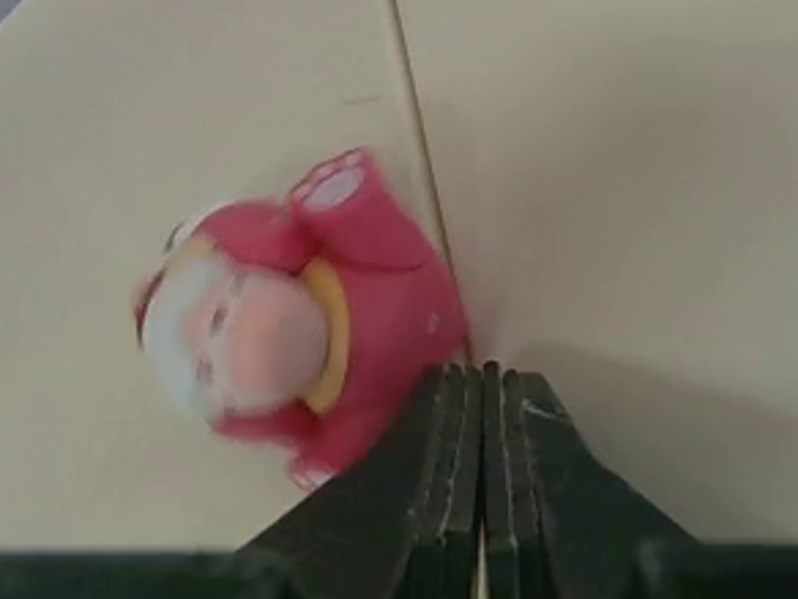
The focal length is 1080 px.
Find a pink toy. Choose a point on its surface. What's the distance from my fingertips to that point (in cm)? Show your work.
Where the fingertips would meet: at (470, 348), depth ≈ 14.9 cm
Pink toy: at (293, 318), depth ≈ 14.5 cm
Forward = object depth - fingertip depth = 14.5 - 14.9 = -0.4 cm
Right of the fingertips ≈ -2.4 cm
Down from the fingertips ≈ -0.4 cm
Distance = √(forward² + right² + down²) = √((-0.4)² + (-2.4)² + (-0.4)²) = 2.5 cm
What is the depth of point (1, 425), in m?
0.249
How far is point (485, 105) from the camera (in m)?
0.177
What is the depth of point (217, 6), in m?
0.236
